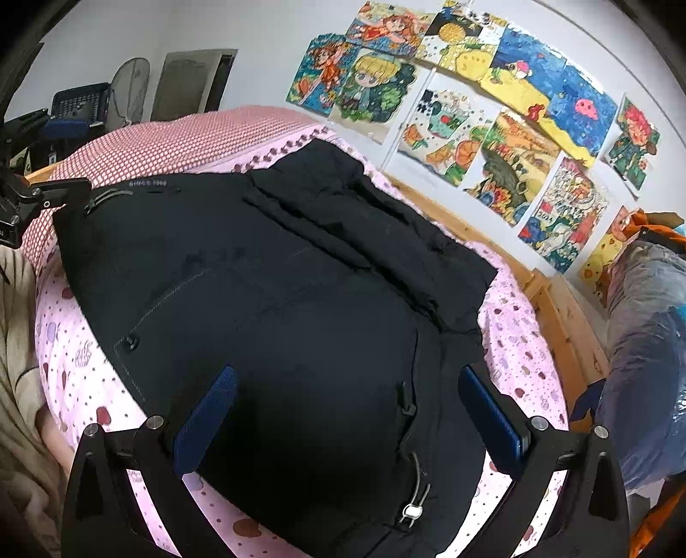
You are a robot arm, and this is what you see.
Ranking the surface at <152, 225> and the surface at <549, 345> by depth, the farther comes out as the surface at <549, 345>.
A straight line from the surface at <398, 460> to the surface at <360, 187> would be 511 mm long.
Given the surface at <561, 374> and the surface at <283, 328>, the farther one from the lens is the surface at <561, 374>.
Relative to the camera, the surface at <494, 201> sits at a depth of 792 mm.
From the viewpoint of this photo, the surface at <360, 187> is 541 mm away.
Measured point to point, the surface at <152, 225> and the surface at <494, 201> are 962 mm apart.
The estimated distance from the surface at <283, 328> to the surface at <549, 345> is 711 mm.
